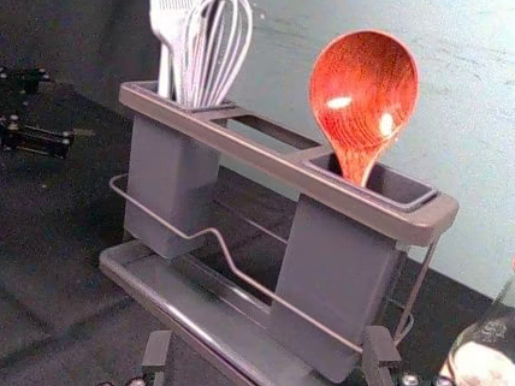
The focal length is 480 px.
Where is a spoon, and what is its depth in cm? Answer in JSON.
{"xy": [363, 83], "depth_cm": 27.8}
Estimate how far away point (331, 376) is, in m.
0.277
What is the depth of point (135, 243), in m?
0.409
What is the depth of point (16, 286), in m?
0.363
